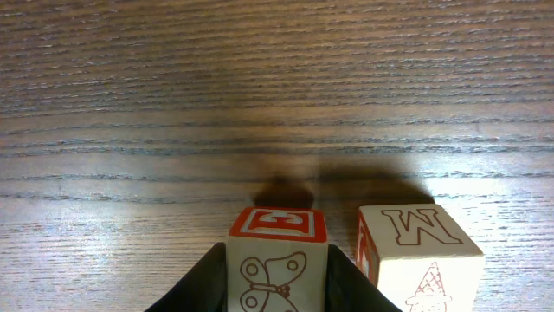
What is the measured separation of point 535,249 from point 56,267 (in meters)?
0.21

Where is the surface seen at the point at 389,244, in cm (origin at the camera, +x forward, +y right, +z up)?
(8.6, 3.5, -2.8)

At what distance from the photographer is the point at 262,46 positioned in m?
0.09

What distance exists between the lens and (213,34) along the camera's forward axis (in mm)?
89

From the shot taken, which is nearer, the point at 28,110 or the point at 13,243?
the point at 28,110

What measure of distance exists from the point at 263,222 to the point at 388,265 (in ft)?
0.13

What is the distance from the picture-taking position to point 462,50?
88 millimetres

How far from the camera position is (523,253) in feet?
0.37

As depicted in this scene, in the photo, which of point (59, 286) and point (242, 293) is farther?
point (59, 286)

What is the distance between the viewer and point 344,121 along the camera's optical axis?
9.9cm

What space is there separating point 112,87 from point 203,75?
33 mm

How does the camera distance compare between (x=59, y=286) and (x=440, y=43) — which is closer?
(x=440, y=43)

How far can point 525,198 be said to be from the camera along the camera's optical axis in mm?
105

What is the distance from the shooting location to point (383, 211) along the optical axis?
4.04 inches

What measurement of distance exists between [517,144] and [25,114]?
0.18m

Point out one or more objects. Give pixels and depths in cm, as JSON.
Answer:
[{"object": "block", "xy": [277, 265], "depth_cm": 8.2}]

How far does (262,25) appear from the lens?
0.287 ft

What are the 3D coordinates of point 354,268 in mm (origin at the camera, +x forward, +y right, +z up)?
(74, 21, -30)
